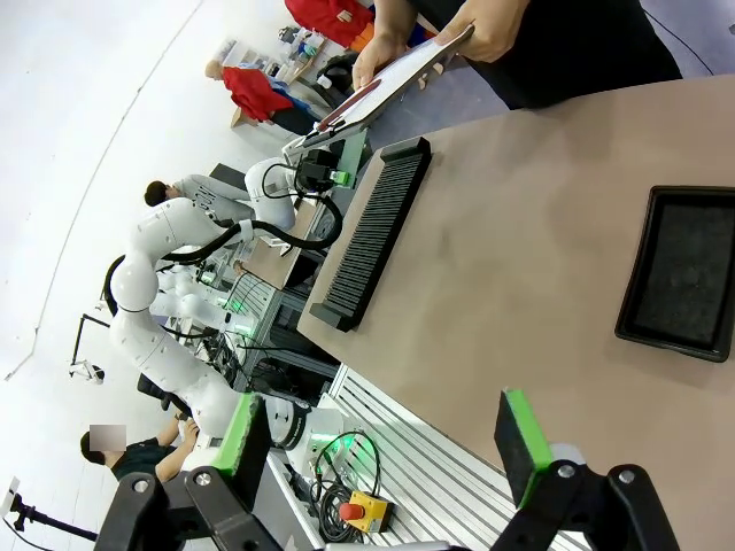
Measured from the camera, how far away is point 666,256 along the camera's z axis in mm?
380

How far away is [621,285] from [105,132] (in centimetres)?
534.7

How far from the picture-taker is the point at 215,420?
0.835 meters

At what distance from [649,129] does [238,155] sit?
515.6 cm

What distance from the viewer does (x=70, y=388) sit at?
4.094 metres

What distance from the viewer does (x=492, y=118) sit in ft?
2.576

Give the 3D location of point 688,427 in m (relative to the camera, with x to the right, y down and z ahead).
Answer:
(0.313, 0.141, 0.301)

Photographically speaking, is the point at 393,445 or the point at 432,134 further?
the point at 432,134

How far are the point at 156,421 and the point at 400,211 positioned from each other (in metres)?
5.011

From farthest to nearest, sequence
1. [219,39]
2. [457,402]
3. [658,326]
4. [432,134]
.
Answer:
[219,39]
[432,134]
[457,402]
[658,326]

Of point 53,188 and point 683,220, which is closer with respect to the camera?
point 683,220

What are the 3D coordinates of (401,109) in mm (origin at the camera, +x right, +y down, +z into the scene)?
(296, -1605, 3575)

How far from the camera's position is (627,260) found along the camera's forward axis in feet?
1.434

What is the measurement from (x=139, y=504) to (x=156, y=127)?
17.539 feet

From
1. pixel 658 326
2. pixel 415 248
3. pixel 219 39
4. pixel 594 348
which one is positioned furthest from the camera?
pixel 219 39

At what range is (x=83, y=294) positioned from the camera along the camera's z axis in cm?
435.0

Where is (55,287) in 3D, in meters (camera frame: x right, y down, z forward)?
(-3.935, 0.046, 4.143)

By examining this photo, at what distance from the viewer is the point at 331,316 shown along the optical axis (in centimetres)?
92.4

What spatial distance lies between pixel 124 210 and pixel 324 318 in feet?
15.155

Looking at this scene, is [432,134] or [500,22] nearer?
[500,22]

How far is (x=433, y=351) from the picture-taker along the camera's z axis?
0.671 metres

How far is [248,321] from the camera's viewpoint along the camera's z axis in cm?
207.9

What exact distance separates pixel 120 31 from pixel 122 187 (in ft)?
6.657
